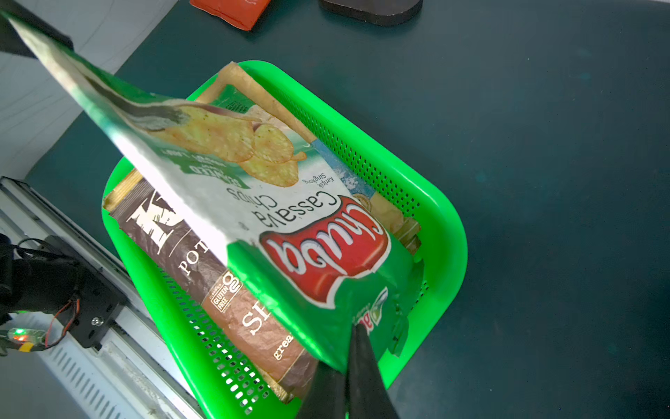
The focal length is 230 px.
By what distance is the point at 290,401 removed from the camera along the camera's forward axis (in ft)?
0.693

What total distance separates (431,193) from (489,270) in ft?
0.456

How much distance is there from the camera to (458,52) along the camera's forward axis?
0.399 metres

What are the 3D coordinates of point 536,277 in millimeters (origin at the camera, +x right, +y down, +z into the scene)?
(228, 81, 277)

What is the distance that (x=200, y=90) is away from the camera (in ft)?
1.023

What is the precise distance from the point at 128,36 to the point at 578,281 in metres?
0.906

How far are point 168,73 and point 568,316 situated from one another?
30.00 inches

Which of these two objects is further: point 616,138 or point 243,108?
point 616,138

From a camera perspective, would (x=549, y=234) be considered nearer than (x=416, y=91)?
Yes

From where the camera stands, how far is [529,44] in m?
0.382

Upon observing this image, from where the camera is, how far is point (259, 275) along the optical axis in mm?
69

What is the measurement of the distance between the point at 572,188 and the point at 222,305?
1.419 ft

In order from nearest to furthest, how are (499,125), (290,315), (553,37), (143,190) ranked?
(290,315) → (143,190) → (499,125) → (553,37)

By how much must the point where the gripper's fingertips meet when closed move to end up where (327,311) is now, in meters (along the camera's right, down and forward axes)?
(-0.006, -0.015, -0.013)

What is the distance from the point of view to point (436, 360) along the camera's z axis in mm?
265

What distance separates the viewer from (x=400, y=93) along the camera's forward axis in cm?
39.0

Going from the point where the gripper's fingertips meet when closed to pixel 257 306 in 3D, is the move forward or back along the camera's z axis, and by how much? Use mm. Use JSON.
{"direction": "forward", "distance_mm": 127}

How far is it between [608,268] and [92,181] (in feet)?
2.597

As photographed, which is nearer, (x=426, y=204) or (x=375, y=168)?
(x=426, y=204)

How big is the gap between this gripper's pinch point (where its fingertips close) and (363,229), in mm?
63

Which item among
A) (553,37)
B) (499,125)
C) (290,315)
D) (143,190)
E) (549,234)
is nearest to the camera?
(290,315)

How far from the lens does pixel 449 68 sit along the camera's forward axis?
0.391m

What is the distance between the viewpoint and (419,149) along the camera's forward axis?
352 millimetres

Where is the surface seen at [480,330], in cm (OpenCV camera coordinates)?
(15.7, 13.5, 26.8)

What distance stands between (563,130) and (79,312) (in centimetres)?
72.3

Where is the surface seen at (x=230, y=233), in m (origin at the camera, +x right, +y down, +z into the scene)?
(-0.035, 0.009, 0.074)

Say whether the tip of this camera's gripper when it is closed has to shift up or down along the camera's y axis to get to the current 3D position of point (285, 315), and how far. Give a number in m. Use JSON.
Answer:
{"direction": "up", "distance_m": 0.021}
